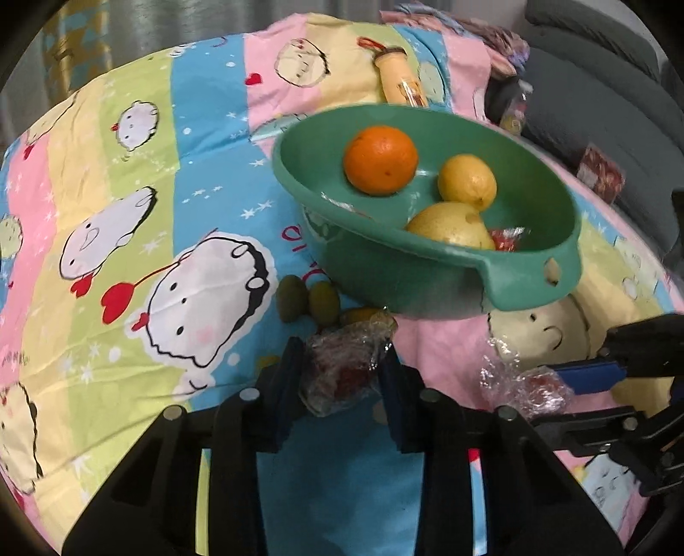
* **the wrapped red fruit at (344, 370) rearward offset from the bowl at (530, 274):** 2.5 cm
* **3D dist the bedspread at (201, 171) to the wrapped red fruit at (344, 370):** 30.8 cm
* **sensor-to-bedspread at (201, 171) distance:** 28.0 cm
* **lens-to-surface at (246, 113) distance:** 32.7 cm
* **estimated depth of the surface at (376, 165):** 19.5 cm
